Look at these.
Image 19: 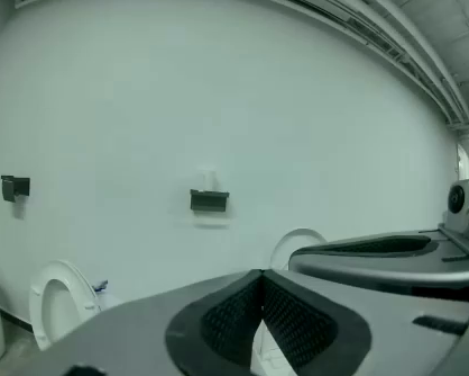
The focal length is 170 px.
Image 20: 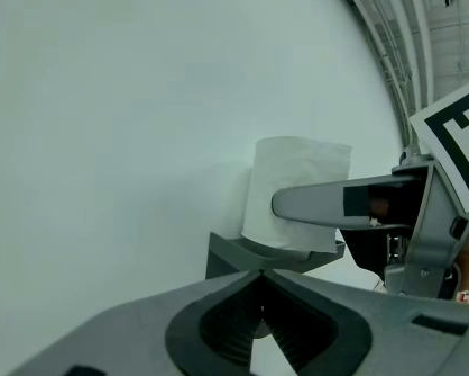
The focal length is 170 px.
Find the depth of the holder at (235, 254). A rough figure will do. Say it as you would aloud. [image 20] fifteen centimetres
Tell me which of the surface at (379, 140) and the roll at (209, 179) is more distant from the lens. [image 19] the surface at (379, 140)
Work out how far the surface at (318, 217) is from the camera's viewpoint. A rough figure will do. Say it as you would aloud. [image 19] ninety-five centimetres
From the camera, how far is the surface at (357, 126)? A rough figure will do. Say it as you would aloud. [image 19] one hundred one centimetres
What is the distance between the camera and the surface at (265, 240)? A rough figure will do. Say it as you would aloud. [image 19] eighty-nine centimetres
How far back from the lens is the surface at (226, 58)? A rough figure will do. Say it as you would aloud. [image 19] eighty-four centimetres
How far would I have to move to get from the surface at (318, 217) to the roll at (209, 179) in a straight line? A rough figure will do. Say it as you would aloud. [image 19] sixty-nine centimetres
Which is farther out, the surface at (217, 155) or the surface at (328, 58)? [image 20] the surface at (328, 58)
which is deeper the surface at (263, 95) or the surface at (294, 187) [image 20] the surface at (263, 95)
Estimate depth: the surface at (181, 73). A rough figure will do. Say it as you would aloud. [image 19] eighty centimetres
